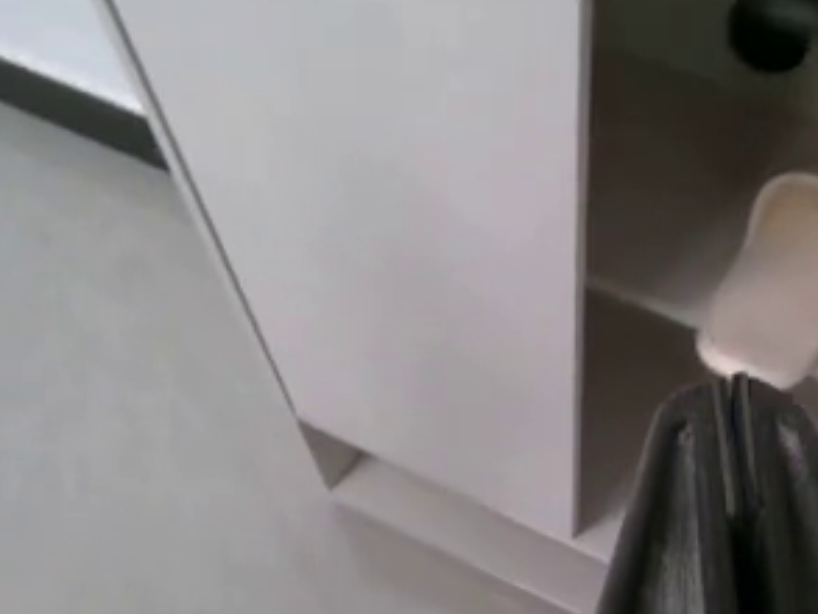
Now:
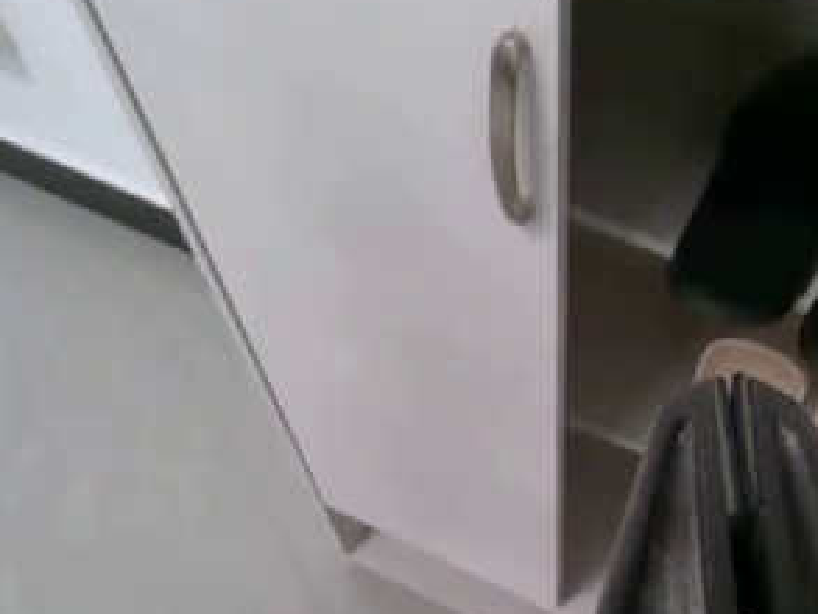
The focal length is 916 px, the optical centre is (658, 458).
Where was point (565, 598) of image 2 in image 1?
[582, 530]
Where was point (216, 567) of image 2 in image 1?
[175, 506]
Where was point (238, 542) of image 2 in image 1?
[201, 479]
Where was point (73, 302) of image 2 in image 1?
[27, 221]
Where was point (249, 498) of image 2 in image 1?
[216, 430]
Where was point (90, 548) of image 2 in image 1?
[32, 484]
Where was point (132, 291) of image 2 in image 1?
[93, 209]
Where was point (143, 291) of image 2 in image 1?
[106, 209]
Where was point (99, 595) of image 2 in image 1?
[39, 537]
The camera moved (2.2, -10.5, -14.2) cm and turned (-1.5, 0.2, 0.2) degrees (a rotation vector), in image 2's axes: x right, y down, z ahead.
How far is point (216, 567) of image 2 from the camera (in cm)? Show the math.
Same point in image 1: (175, 506)
Lens distortion: small
Corrected for the turn = (175, 506) rotated by (1.5, -0.2, -0.2) degrees = (172, 484)
Parallax in y = 484 - 567 = -83 px
Pixels from centre = 484 - 458 = 26 px
Depth = (focal length * move down - pixels from centre * move ahead) / parallax = (916 * (-10.5) - 26 * (-14.2)) / (-83) = (-9618 - (-369.2)) / (-83) = -9248.8 / (-83) = 111.4 cm
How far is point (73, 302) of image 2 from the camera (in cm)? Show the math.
Same point in image 1: (27, 221)
Lens distortion: small
Corrected for the turn = (27, 221) rotated by (1.5, -0.2, -0.2) degrees = (17, 197)
Parallax in y = 197 - 302 = -105 px
Pixels from centre = 197 - 458 = -261 px
Depth = (focal length * move down - pixels from centre * move ahead) / parallax = (916 * (-10.5) - (-261) * (-14.2)) / (-105) = (-9618 - 3706.2) / (-105) = -13324.2 / (-105) = 126.9 cm
